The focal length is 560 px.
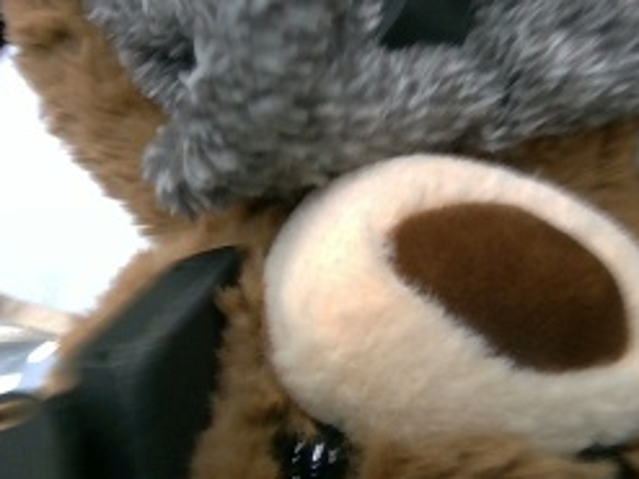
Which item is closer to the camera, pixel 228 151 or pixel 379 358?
pixel 379 358

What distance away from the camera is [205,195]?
102 mm

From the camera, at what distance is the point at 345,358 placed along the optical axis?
0.08 m

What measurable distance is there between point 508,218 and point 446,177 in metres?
0.01

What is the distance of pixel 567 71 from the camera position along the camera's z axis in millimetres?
105

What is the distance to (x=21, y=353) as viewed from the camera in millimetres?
262

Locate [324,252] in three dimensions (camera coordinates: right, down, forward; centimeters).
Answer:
(0.1, 0.2, 8.9)

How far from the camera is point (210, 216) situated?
106 millimetres

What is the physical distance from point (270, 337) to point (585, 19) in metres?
0.09

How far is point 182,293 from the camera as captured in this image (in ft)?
0.26

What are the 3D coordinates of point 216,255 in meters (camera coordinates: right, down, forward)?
(-0.016, 0.003, 0.095)

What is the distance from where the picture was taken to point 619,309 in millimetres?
74

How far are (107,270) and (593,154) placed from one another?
217 millimetres

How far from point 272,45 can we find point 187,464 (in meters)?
0.06

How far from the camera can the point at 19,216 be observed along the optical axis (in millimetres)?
327

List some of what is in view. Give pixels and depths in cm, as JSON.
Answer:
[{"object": "cream muzzle", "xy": [469, 301], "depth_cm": 7.3}]

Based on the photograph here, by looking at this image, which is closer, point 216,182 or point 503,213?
point 503,213
